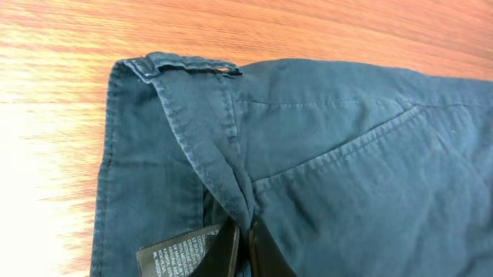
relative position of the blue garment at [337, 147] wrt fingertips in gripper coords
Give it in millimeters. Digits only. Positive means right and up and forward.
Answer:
56, 1, 63
